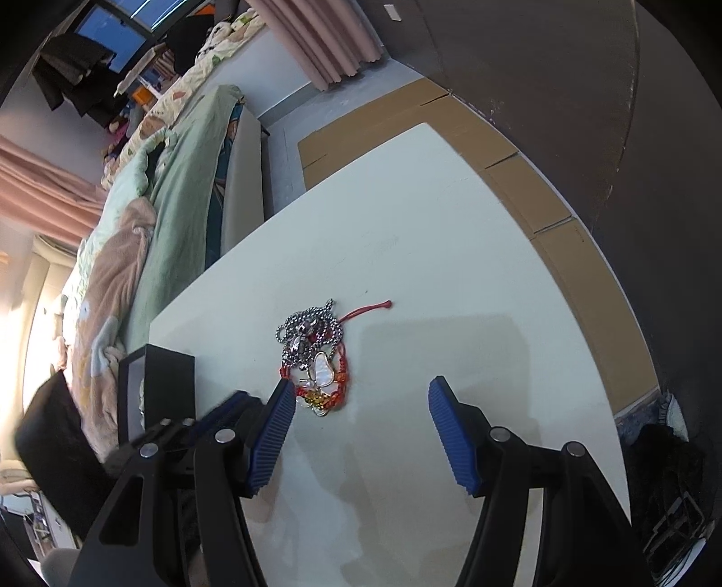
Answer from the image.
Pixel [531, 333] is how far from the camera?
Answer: Around 12.5 centimetres.
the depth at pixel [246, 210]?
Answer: That's 76.1 centimetres.
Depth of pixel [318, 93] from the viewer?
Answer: Approximately 125.4 centimetres.
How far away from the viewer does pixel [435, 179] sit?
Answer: Approximately 18.0 centimetres.
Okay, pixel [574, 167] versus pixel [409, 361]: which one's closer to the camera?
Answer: Pixel [409, 361], it seems.
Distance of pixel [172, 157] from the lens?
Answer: I'd say 65.7 centimetres.
